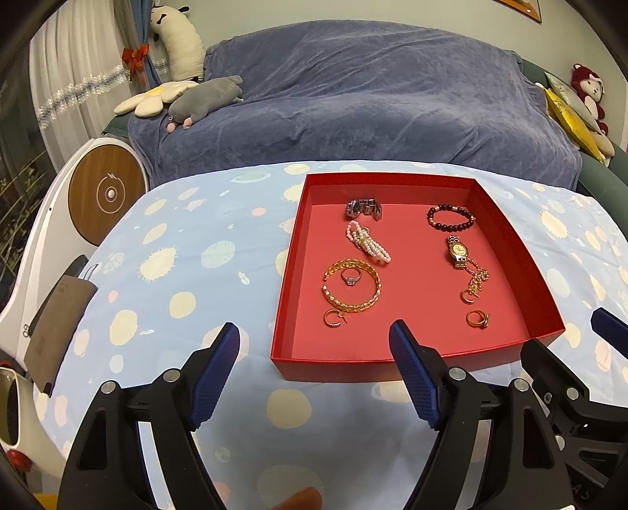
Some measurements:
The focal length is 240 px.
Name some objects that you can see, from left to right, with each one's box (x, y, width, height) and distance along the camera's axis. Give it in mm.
- gray plush toy: [166, 76, 77, 57]; 859 mm
- red box: [270, 173, 294, 209]; 226 mm
- gold bangle: [322, 259, 60, 54]; 252 mm
- pearl bracelet: [346, 220, 45, 43]; 265 mm
- gold wristwatch: [447, 235, 21, 34]; 234 mm
- gold chain: [464, 257, 25, 40]; 215 mm

